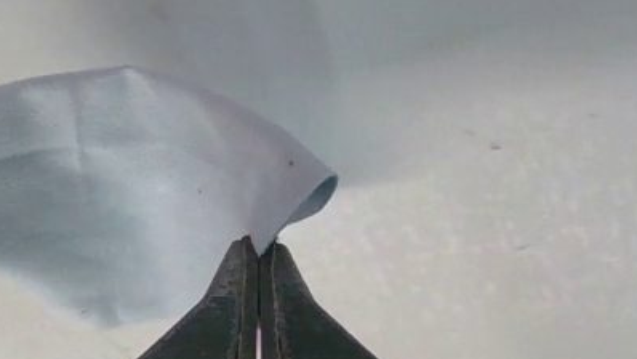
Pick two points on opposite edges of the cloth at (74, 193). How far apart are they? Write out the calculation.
True span: about 5.8 cm
Endpoints: (57, 76), (93, 322)
Span in the image = sqrt((93 - 57)^2 + (322 - 76)^2) = 249 px
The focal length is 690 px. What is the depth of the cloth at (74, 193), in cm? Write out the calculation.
Depth = focal length * true span / span in the image = 690 * 5.8 / 249 = 16.1 cm
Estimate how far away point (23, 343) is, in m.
0.303
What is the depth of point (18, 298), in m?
0.290
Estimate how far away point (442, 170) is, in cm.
18.2
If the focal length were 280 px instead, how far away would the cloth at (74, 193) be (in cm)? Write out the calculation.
Depth = focal length * true span / span in the image = 280 * 5.8 / 249 = 6.5 cm
